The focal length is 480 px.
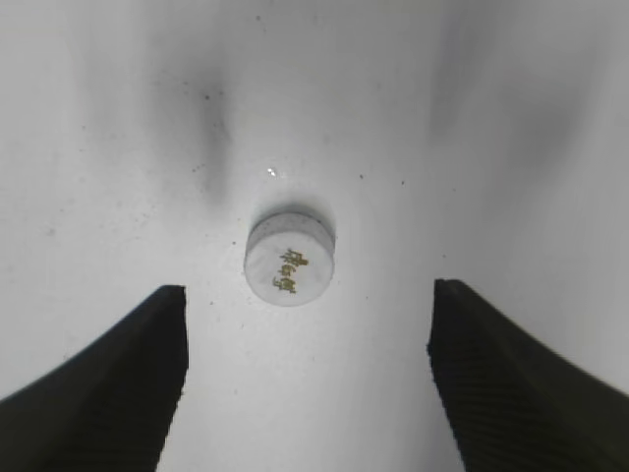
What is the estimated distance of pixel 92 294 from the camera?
16.8 centimetres

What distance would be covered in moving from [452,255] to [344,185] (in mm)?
45

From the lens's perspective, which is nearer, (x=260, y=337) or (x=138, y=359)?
(x=138, y=359)

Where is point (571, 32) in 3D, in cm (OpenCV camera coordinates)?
(6.9, -5.0, 13.2)

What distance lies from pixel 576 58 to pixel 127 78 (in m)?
0.12

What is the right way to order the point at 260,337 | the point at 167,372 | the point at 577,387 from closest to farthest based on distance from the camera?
the point at 577,387, the point at 167,372, the point at 260,337

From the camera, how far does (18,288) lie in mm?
166

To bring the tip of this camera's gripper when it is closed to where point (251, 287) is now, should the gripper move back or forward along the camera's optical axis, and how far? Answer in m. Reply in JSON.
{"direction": "forward", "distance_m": 0.033}

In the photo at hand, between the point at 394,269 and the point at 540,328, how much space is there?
61mm

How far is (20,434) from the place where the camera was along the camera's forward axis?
0.207 feet

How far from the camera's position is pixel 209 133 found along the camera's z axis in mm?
143

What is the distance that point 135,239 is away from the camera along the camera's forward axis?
0.16 metres

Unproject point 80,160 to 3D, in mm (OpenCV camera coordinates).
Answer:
(-71, -17, 146)

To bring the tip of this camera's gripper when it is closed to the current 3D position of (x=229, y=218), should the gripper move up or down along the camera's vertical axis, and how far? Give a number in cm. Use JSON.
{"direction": "up", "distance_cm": 2.5}

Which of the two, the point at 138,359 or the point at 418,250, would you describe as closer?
the point at 138,359

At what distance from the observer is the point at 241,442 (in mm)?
201

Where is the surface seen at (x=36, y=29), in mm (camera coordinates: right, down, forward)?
(-75, -50, 129)

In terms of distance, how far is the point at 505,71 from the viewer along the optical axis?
136mm

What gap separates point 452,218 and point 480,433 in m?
0.08

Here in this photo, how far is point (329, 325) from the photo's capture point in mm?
175

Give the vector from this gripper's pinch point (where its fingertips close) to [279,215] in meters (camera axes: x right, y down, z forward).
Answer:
(-0.011, -0.026, 0.033)

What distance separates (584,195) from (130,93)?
14.1 cm

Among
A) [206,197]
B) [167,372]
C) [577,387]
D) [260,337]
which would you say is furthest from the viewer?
[260,337]

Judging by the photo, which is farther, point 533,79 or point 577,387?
point 533,79

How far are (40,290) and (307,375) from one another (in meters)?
0.10

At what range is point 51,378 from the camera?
0.08 metres

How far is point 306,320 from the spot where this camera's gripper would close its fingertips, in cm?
5.4
